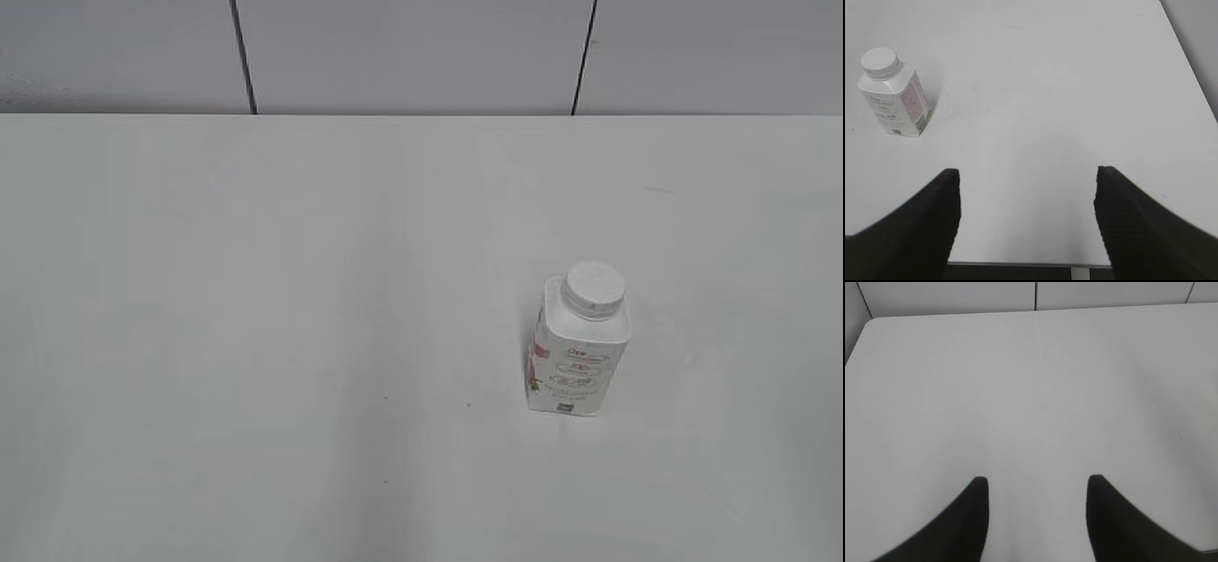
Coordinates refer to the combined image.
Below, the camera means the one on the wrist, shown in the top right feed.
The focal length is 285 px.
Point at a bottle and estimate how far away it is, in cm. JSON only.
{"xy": [899, 105], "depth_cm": 36.2}
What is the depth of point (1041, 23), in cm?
58.6
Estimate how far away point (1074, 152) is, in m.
0.41
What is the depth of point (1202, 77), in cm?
54.1
